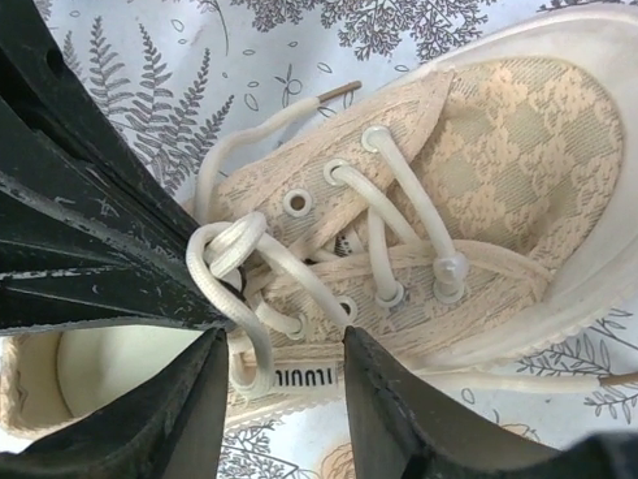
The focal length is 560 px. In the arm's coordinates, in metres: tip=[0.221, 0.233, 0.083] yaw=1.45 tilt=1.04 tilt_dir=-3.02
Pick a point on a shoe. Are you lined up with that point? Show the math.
Shoe: at (532, 159)
Where the gripper would land if lowered straight down: (312, 339)
Offset right in the image ≈ 0.064 m
Offset up in the image ≈ 0.052 m
Image right, in the arm's axes = (cos(yaw), sin(yaw)) = (cos(1.45), sin(1.45)) = (0.121, 0.993)
Image up, in the arm's axes = (-sin(yaw), cos(yaw)) = (-0.993, 0.121)
Move = offset right × image right + offset up × image up = 0.064 × (0.121, 0.993) + 0.052 × (-0.993, 0.121) = (-0.044, 0.070) m
New position = tip + move = (0.221, 0.233) + (-0.044, 0.070) = (0.177, 0.303) m
Distance to move = √((-0.044)² + 0.070²) = 0.083 m
Lined up (within 0.02 m)? 0.083 ≥ 0.02, so no
